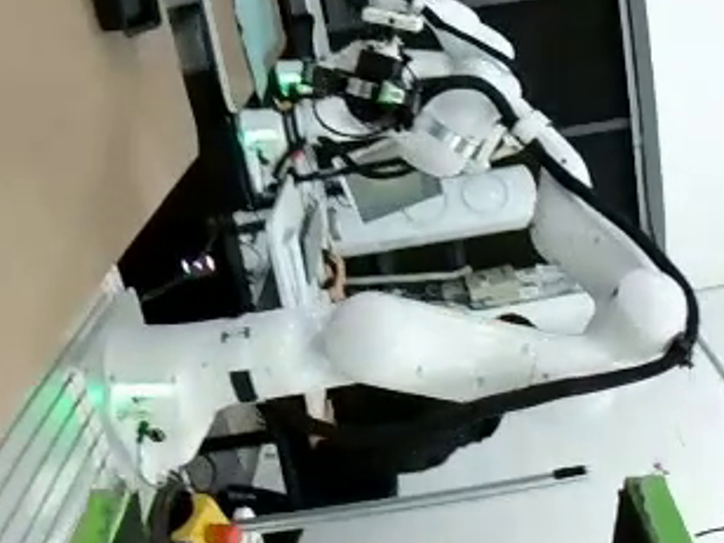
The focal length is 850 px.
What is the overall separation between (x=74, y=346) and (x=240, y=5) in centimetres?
156.3

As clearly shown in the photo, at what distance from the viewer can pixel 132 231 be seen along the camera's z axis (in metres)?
0.818

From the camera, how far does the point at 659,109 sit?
4733 millimetres

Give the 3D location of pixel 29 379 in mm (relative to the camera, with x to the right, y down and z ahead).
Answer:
(-230, 75, 556)

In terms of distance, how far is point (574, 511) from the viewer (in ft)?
12.268

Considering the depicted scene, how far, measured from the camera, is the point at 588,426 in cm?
426.6

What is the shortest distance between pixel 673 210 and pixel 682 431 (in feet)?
5.146

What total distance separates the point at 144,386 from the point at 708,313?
4588mm

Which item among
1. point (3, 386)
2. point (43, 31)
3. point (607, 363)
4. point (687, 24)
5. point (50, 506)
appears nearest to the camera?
point (3, 386)

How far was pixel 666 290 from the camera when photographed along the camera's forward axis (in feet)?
3.244

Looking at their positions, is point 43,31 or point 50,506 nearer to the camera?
point 43,31

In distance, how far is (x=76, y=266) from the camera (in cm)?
67.0

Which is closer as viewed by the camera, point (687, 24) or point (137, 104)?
point (137, 104)

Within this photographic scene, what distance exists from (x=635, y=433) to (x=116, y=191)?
12.441ft

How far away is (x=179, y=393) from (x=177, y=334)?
7.2 centimetres

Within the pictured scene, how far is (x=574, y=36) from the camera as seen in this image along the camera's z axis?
489.0 centimetres

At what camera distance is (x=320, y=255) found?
2.750 meters

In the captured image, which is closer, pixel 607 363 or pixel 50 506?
pixel 50 506

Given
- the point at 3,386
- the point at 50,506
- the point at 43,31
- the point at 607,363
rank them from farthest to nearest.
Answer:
the point at 607,363
the point at 50,506
the point at 43,31
the point at 3,386

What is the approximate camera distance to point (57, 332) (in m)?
0.616

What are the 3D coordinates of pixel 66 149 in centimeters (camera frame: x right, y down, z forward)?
(-25.1, -10.3, 69.0)

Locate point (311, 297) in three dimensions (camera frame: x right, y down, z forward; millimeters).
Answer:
(-148, 76, 2493)

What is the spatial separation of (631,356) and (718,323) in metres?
4.214
